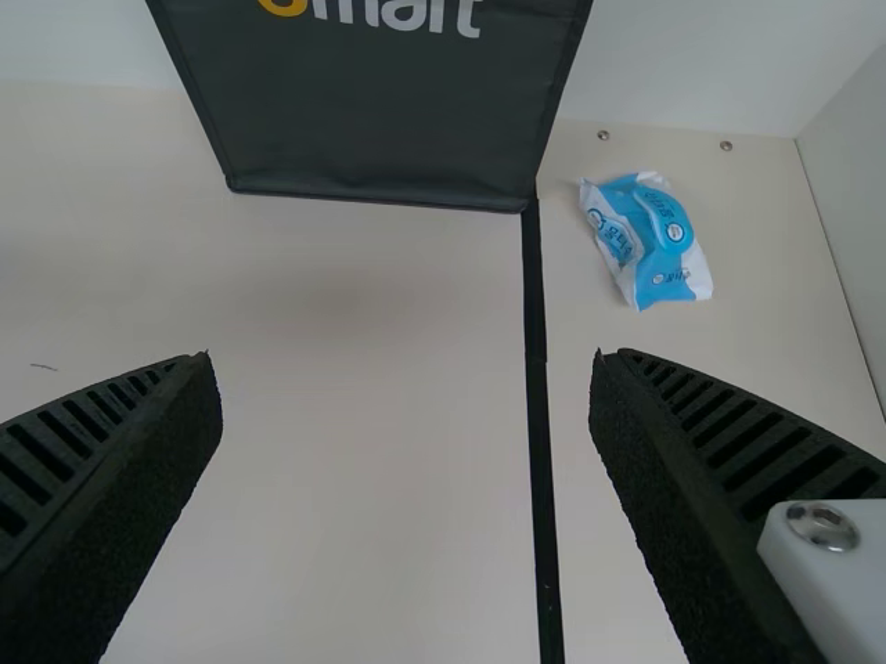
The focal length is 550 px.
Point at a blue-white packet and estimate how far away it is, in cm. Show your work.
Location: (645, 240)
Endpoints: (604, 256), (689, 219)
Apparent size = √((689 − 604)² + (256 − 219)²) = 93 px
Real size ≈ 8.2 cm
Depth = focal length × real size / apparent size = 550 × 8.2 / 93 = 48.5 cm
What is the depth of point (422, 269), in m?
0.501
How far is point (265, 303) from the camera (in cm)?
47.4
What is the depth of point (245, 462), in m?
0.415
